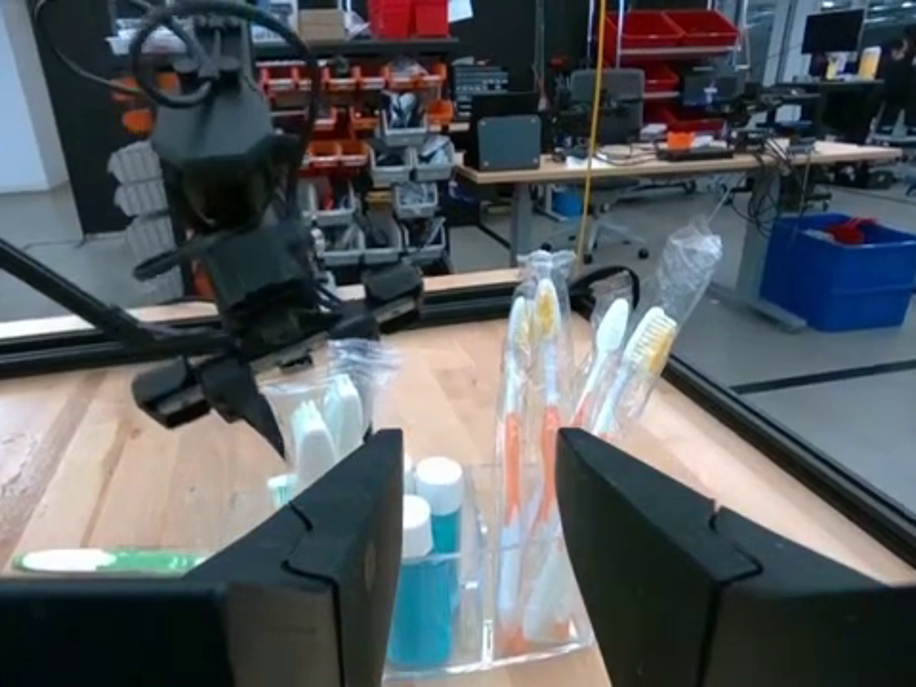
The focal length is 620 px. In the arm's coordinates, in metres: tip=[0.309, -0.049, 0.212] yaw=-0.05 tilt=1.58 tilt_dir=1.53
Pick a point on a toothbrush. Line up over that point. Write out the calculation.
Toothbrush: at (613, 327)
Spot straight below the gripper: below the image
Error right in the image ≈ 0.088 m
Error up in the image ≈ 0.220 m
Image right, in the arm's axes = (cos(yaw), sin(yaw)) = (cos(-0.05), sin(-0.05)) = (0.999, -0.050)
Image up, in the arm's axes = (-sin(yaw), cos(yaw)) = (0.050, 0.999)
Move = error right · image right + error up · image up = 0.088 · (0.999, -0.050) + 0.220 · (0.050, 0.999) = (0.099, 0.215) m
New position = tip + move = (0.309, -0.049) + (0.099, 0.215) = (0.408, 0.166) m
Length of the move = √(0.099² + 0.215²) = 0.237 m
Lined up before moving (within 0.02 m)? 0.237 ≥ 0.02, so no
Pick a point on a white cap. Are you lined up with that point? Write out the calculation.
White cap: at (439, 470)
Spot straight below the gripper: below the image
Error right in the image ≈ -0.009 m
Error up in the image ≈ 0.171 m
Image right, in the arm's axes = (cos(yaw), sin(yaw)) = (cos(-0.05), sin(-0.05)) = (0.999, -0.050)
Image up, in the arm's axes = (-sin(yaw), cos(yaw)) = (0.050, 0.999)
Move = error right · image right + error up · image up = -0.009 · (0.999, -0.050) + 0.171 · (0.050, 0.999) = (0.000, 0.171) m
New position = tip + move = (0.309, -0.049) + (0.000, 0.171) = (0.309, 0.122) m
Length of the move = √(0.000² + 0.171²) = 0.171 m
Lined up (within 0.02 m)? 0.171 ≥ 0.02, so no
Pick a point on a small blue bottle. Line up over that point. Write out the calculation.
Small blue bottle: at (422, 619)
Spot straight below the gripper: below the image
Error right in the image ≈ -0.021 m
Error up in the image ≈ 0.136 m
Image right, in the arm's axes = (cos(yaw), sin(yaw)) = (cos(-0.05), sin(-0.05)) = (0.999, -0.050)
Image up, in the arm's axes = (-sin(yaw), cos(yaw)) = (0.050, 0.999)
Move = error right · image right + error up · image up = -0.021 · (0.999, -0.050) + 0.136 · (0.050, 0.999) = (-0.014, 0.137) m
New position = tip + move = (0.309, -0.049) + (-0.014, 0.137) = (0.295, 0.088) m
Length of the move = √((-0.014)² + 0.137²) = 0.138 m
Lined up before moving (within 0.02 m)? 0.138 ≥ 0.02, so no
